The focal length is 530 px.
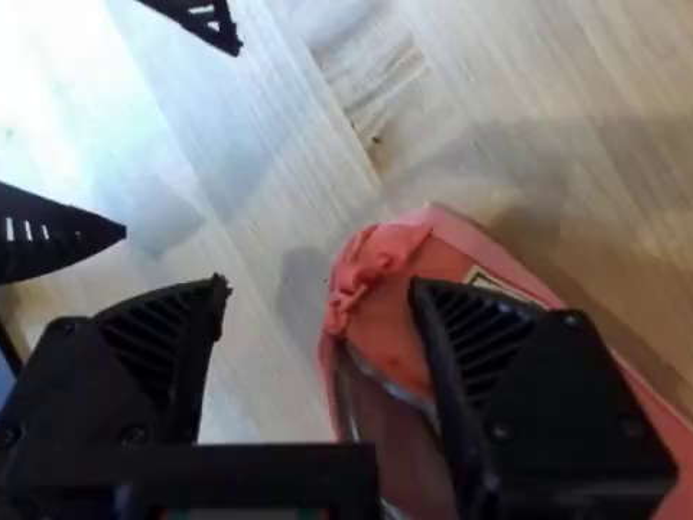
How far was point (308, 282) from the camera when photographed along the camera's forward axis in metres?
0.285

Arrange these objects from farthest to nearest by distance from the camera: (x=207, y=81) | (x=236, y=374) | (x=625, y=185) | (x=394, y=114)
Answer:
(x=236, y=374) → (x=207, y=81) → (x=394, y=114) → (x=625, y=185)

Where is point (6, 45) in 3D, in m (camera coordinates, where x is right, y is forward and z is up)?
(-0.214, 0.318, 0.135)

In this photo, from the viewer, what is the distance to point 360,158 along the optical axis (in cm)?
26.5

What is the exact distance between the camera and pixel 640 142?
0.753 feet

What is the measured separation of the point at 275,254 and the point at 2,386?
233 millimetres

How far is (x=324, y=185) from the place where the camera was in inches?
10.76

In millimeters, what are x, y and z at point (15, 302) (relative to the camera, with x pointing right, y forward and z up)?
(-231, 354, -30)

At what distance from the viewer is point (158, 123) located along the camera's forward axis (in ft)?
0.970

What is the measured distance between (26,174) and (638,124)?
13.61 inches

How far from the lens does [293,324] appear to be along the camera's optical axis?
0.293m

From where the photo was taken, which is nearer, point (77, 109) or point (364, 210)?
point (364, 210)

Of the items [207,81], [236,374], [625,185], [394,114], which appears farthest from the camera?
[236,374]

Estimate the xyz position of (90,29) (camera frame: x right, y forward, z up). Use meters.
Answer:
(-0.150, 0.298, 0.135)

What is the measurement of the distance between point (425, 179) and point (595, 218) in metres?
0.076

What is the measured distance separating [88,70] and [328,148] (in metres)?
0.158

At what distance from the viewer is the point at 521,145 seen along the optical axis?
24.3 centimetres

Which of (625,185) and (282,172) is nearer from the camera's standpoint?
(625,185)

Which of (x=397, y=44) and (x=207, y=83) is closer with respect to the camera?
(x=397, y=44)

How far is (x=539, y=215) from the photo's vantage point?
0.246m

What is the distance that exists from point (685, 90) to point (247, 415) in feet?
0.882

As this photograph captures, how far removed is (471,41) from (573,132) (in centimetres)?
6.1

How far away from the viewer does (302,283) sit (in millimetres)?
286
